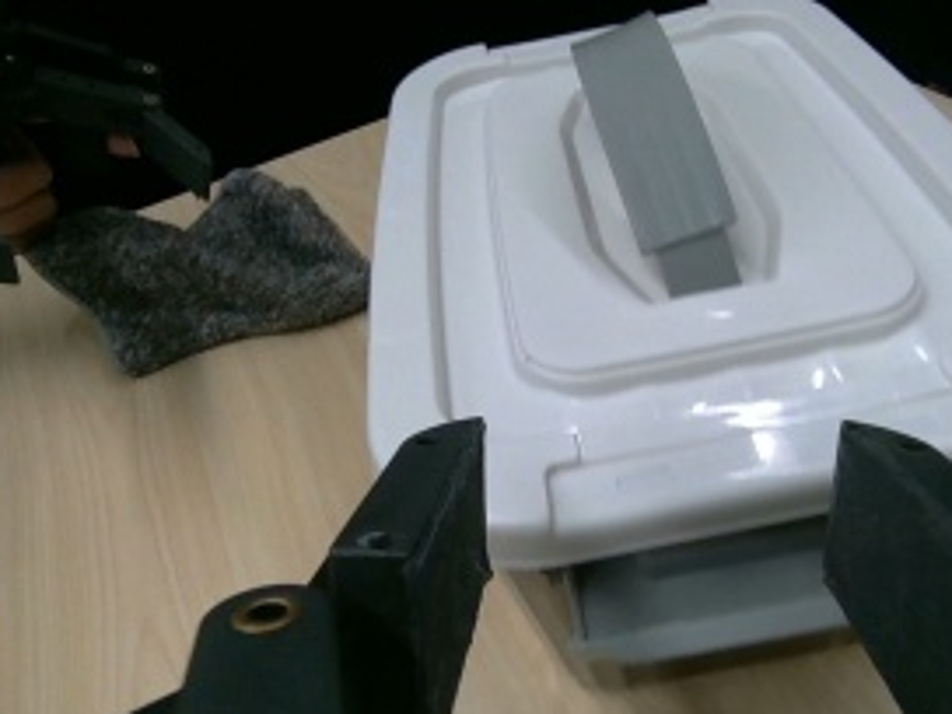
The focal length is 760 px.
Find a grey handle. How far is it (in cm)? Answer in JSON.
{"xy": [656, 148], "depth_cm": 19.5}
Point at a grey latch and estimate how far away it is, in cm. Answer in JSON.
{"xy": [708, 607], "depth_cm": 16.0}
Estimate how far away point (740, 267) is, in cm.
19.3
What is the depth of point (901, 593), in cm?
8.4
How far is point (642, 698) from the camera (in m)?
0.254
